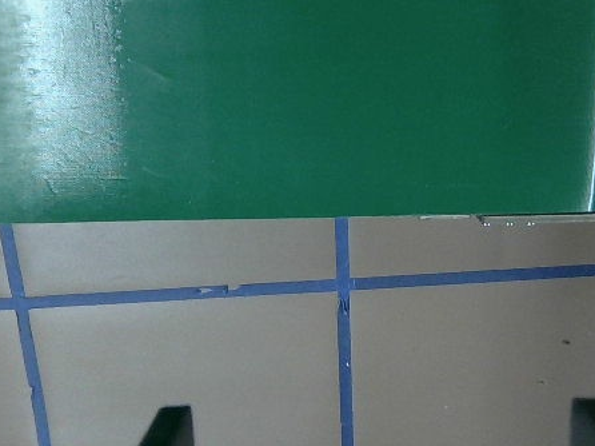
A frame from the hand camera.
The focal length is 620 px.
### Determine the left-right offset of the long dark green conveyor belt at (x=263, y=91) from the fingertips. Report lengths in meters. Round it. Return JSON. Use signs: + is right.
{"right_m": -0.05}

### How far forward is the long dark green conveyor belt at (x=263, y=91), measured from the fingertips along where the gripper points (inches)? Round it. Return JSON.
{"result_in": 9}

